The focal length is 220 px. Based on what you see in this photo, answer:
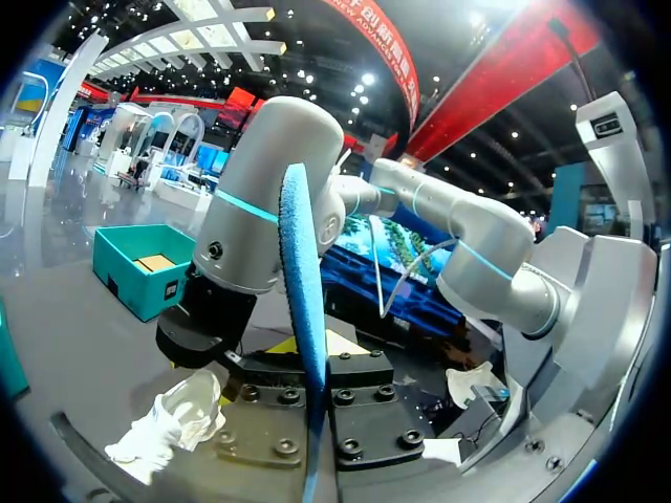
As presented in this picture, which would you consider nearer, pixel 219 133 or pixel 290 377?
pixel 290 377

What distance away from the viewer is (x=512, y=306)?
0.25 metres

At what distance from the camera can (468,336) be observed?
11.685 ft

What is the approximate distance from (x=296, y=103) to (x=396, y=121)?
19.332 ft

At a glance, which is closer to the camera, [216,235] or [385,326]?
[216,235]

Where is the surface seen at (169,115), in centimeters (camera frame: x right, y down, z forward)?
(-376.7, -320.4, 350.4)

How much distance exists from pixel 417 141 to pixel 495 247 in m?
6.09

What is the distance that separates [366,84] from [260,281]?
18.227ft

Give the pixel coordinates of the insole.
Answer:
(302, 315)

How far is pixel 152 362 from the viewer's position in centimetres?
31.5

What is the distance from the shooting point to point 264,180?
16.8 cm

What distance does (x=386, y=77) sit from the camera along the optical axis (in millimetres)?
3505

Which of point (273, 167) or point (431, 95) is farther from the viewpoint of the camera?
point (431, 95)

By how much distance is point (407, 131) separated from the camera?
4.86 meters

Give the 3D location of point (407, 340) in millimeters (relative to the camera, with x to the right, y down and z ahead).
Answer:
(1154, 1303, 2914)

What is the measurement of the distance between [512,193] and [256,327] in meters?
7.20

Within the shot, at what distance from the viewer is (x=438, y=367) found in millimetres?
2437

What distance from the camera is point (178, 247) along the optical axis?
73.6 cm
